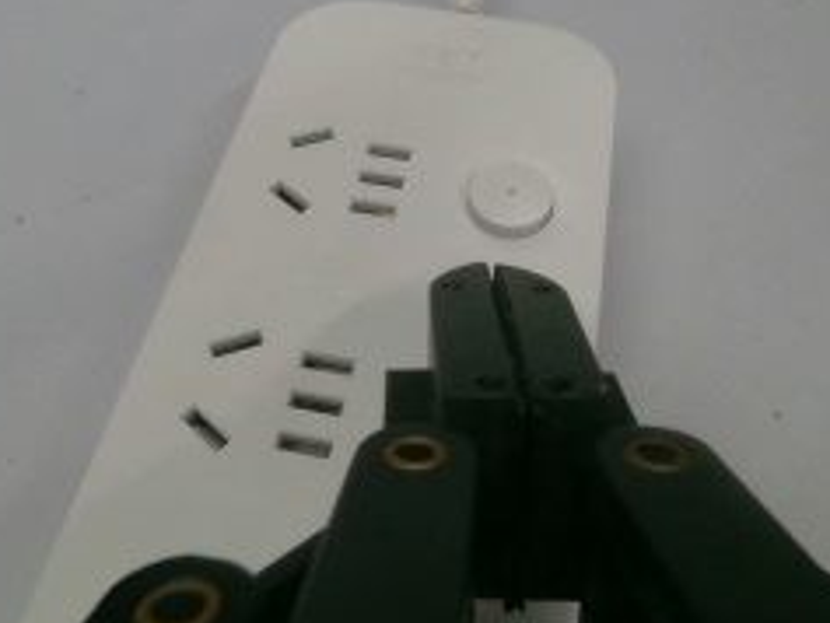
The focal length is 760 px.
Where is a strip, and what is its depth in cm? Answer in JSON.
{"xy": [372, 253], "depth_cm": 11.9}
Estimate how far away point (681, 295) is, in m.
0.153
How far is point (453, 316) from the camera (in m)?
0.089
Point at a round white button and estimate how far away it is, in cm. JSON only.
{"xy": [509, 197], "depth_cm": 12.3}
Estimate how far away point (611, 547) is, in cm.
6.7
